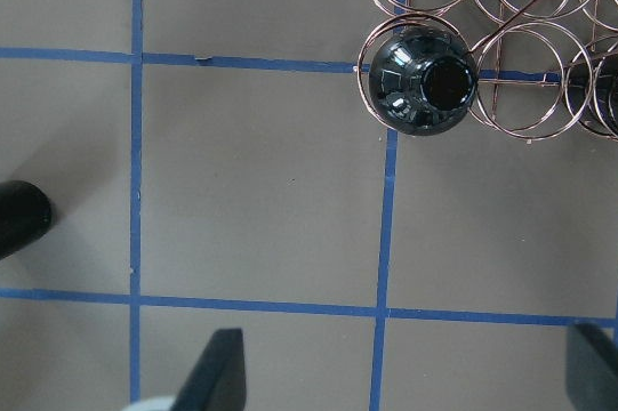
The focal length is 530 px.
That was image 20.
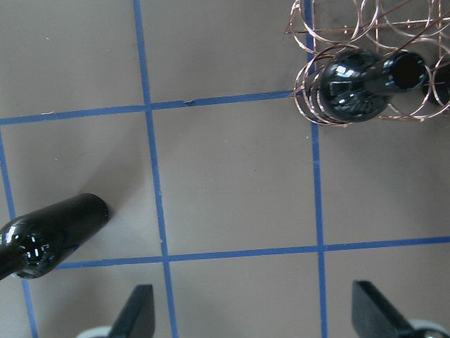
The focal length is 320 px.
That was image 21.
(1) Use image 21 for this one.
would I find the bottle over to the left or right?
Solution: left
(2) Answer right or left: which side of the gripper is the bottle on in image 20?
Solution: right
